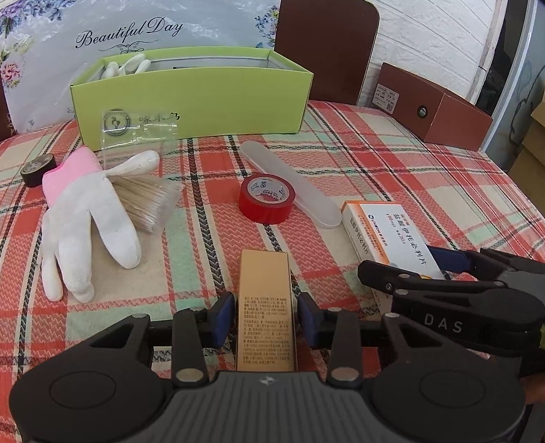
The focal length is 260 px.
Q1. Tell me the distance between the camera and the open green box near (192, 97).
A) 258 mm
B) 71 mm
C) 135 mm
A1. A

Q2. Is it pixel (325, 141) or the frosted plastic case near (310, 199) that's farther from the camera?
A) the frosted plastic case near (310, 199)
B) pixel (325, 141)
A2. B

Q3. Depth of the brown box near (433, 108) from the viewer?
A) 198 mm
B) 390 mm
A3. B

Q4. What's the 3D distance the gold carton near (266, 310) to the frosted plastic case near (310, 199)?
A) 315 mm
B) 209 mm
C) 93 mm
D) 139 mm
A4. D

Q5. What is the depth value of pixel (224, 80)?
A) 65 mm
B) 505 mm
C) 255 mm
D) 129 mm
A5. C

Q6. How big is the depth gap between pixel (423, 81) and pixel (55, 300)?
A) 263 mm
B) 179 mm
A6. A

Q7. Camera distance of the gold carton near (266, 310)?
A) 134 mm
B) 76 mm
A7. A

